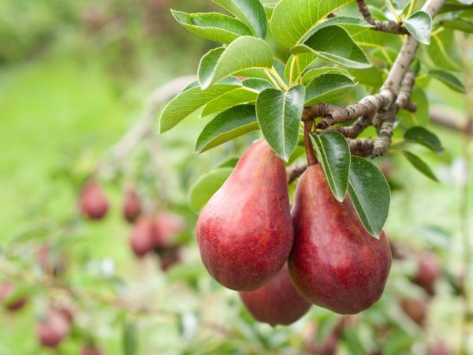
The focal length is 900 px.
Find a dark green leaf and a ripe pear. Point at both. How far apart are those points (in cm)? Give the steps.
Dark green leaf: pixel (213, 26), depth ~ 59.3 cm
Ripe pear: pixel (248, 222), depth ~ 58.3 cm
Offset in the image plane ~ 13.0 cm
Depth offset = 59.3 - 58.3 = 1.0 cm
Total distance = sqrt(offset in the image plane**2 + depth offset**2) = sqrt(13.0**2 + 1.0**2) = 13.0 cm
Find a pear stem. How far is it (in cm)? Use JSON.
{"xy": [309, 143], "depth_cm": 60.5}
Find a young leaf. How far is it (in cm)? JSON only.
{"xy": [190, 103], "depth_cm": 59.5}
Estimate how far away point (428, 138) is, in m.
0.686
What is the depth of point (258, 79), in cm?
61.9
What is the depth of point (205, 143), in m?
0.611
